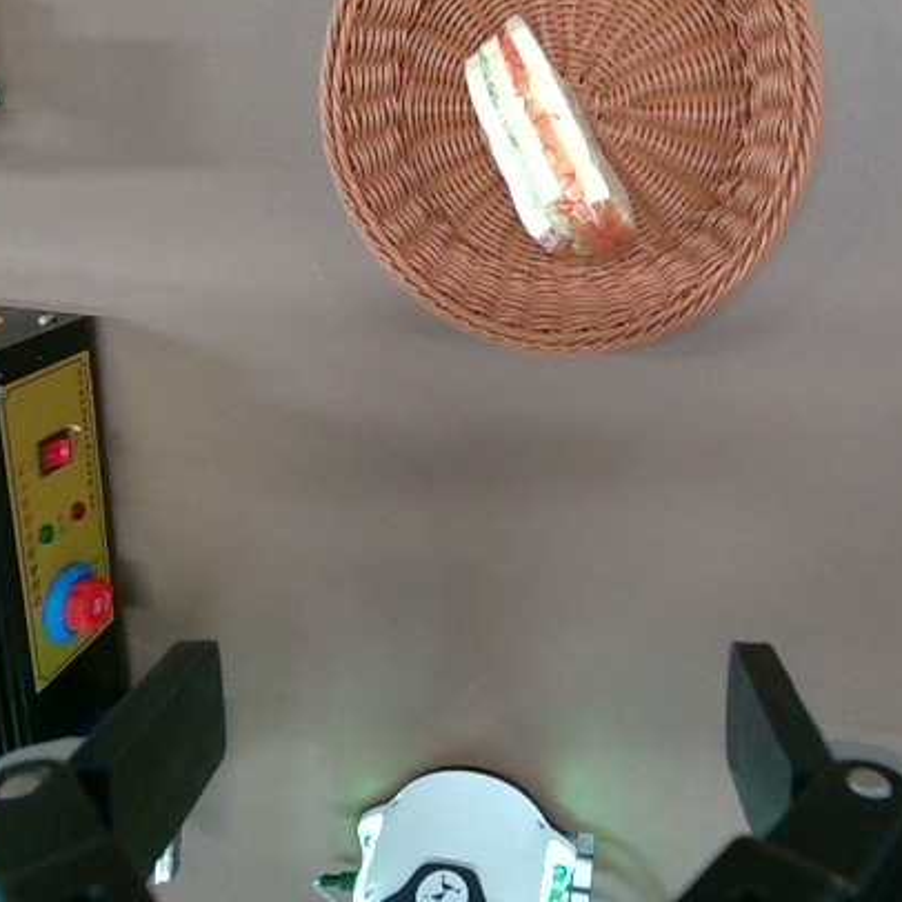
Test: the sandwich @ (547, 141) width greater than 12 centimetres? No
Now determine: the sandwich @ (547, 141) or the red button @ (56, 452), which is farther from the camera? red button
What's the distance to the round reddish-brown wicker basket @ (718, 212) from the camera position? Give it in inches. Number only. 21.5
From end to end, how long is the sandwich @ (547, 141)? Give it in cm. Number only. 14.6
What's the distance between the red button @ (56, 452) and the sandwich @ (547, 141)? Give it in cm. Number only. 40.9
